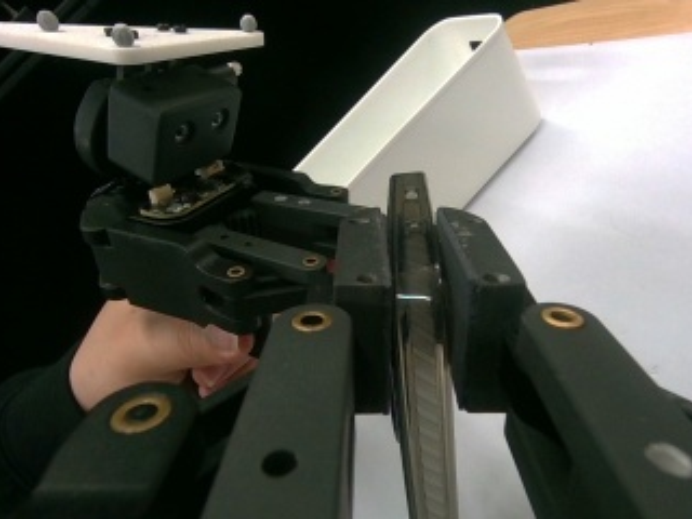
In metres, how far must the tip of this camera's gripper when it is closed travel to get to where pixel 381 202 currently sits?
0.232

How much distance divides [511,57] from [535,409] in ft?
1.080

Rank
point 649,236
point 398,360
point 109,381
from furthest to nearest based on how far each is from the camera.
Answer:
point 649,236, point 109,381, point 398,360

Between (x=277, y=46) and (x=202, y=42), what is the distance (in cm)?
98.2

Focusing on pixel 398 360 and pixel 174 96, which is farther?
pixel 174 96

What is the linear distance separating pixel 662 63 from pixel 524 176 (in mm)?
129

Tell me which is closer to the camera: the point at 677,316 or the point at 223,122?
the point at 223,122

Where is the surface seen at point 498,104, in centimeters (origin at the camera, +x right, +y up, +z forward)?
(11.5, 11.7, 34.8)

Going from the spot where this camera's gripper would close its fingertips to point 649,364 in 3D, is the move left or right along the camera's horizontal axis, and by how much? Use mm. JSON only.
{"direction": "right", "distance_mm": 132}

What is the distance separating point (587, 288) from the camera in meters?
0.265

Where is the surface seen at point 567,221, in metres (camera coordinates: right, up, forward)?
(0.148, 0.025, 0.305)

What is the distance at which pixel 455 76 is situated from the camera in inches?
12.66

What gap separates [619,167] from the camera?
30.3cm

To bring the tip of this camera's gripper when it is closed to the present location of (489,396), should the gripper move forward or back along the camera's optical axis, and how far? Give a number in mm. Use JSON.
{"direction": "back", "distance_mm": 30}

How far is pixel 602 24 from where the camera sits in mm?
444

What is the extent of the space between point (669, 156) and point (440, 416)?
0.289 m

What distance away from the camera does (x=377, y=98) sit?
40.5 cm

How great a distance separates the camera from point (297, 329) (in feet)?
0.234

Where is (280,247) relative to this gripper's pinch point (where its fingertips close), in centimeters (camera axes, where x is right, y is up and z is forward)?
(-3.7, 1.0, 4.4)

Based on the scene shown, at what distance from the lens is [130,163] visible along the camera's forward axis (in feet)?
0.556

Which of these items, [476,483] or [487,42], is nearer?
[476,483]

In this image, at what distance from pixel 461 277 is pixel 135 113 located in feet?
0.434

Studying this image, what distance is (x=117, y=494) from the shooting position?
0.048 m

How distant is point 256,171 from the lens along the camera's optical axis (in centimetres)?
20.6

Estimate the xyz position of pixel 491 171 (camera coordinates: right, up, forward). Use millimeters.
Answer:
(118, 71, 373)

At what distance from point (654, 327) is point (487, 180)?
0.606 feet

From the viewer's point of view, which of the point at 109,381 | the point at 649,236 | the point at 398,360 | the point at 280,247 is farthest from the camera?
the point at 649,236
